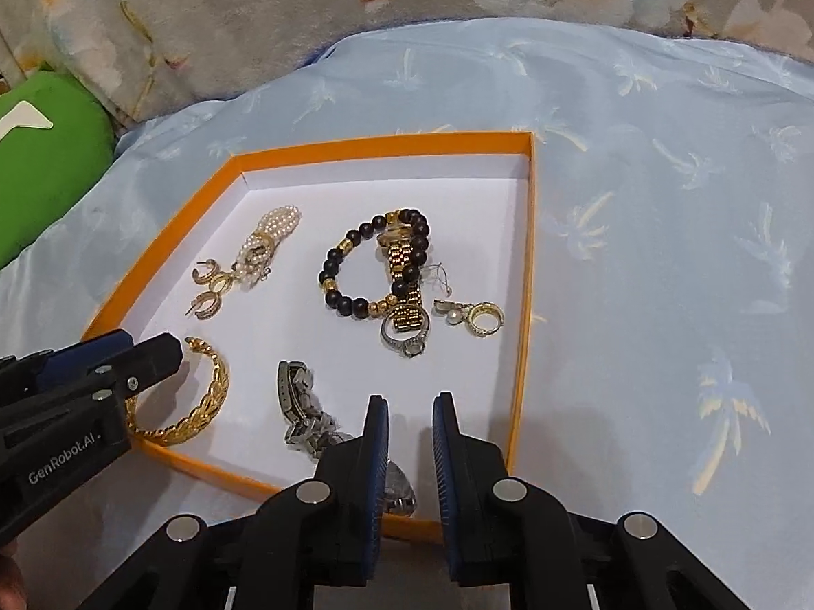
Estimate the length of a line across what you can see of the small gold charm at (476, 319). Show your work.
Real span ~ 2.5 cm
Edge pixels: (445, 318), (504, 320)
Apparent span = sqrt((504 - 445)**2 + (320 - 318)**2) = 59 px
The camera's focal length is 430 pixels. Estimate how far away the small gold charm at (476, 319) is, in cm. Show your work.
Distance = focal length * real span / apparent span = 430 * 2.5 / 59 = 18.2 cm
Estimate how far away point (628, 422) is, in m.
0.133
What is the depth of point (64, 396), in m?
0.094
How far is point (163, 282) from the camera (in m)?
0.225
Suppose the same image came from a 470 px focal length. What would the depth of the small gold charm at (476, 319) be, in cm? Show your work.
Distance = focal length * real span / apparent span = 470 * 2.5 / 59 = 19.9 cm
